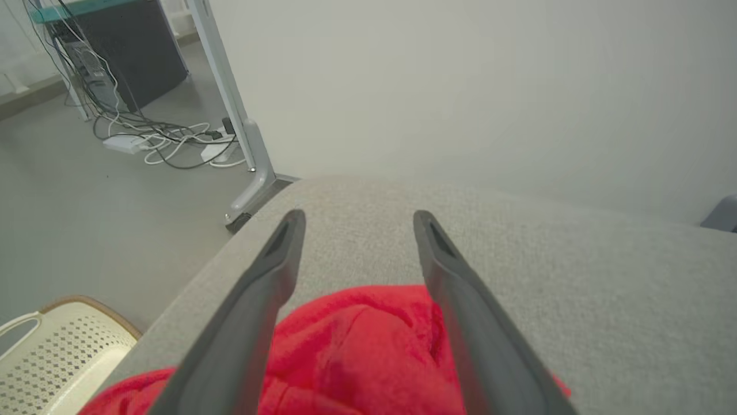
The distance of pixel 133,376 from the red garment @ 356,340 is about 14.9 cm.
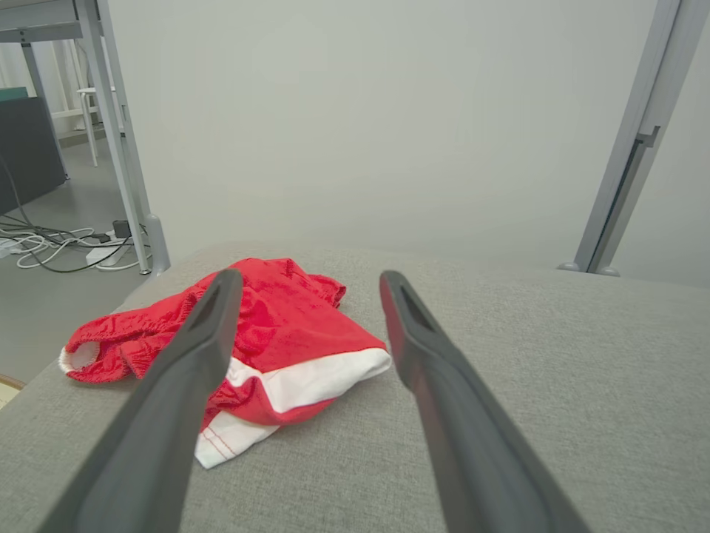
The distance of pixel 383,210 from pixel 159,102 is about 54.4 cm.
